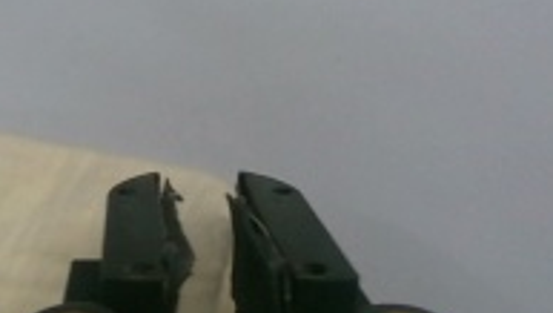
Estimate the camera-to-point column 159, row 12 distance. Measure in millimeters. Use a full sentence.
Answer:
Point column 159, row 12 lies at roughly 166 mm from the camera.
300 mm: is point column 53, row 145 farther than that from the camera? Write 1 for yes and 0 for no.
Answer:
0
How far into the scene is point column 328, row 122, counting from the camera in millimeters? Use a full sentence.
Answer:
The range from the camera to point column 328, row 122 is 153 mm.
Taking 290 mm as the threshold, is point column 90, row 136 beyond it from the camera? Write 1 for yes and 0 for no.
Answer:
0
